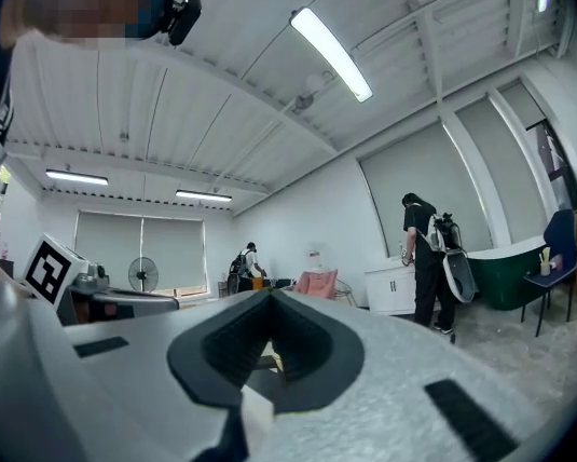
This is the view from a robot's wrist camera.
**Figure out whether point (154,109) or point (400,303) is nearer the camera.**
Point (154,109)

**Let me check the distance from point (400,303) to point (158,263). No need to be exact. Write numbers in words.**
Seventeen feet

**From the camera, how far is point (271,81)? No need to be exact. Write numbers in words.**
Four feet

**Depth order question: does point (304,63) come after point (205,187) going away from the camera? Yes or no?**
No

**Could you check if point (333,247) is closer to the camera than 4.9 feet? Yes or no?**
No

**Is point (158,263) nearer than 8 feet to the camera or not? Yes or no?**
No

